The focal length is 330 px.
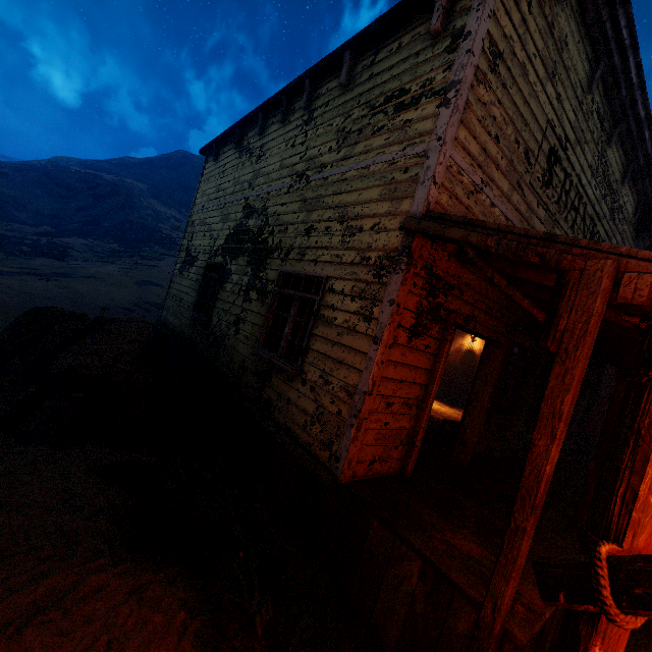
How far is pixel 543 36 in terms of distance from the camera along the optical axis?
451cm

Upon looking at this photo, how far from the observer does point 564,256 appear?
2.39 metres

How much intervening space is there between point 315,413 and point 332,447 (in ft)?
1.77

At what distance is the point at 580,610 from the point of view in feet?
3.84

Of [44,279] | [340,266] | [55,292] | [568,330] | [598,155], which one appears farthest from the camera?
[44,279]

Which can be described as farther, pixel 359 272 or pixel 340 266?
pixel 340 266

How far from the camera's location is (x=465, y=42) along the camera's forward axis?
372 cm

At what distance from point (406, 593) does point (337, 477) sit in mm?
1219

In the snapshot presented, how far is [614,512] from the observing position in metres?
1.15

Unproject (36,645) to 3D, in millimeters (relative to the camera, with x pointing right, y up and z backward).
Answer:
(-2009, -2214, -2260)

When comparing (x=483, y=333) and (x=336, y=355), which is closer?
(x=336, y=355)

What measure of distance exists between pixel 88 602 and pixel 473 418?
531cm

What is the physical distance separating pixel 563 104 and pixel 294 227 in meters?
4.79

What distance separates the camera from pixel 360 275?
167 inches

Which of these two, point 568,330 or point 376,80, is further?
point 376,80

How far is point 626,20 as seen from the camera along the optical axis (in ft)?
17.5

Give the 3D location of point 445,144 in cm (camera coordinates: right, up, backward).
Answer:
(136, 206, -369)

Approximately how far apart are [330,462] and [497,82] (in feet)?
16.9

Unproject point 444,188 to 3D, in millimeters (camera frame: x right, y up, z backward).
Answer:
(1414, 1632, -3883)

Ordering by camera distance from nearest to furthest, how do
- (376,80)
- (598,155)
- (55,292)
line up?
(376,80) → (598,155) → (55,292)

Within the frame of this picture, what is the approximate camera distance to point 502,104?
4242mm

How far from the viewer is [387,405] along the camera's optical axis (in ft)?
13.2

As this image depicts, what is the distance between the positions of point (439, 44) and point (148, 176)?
49297mm
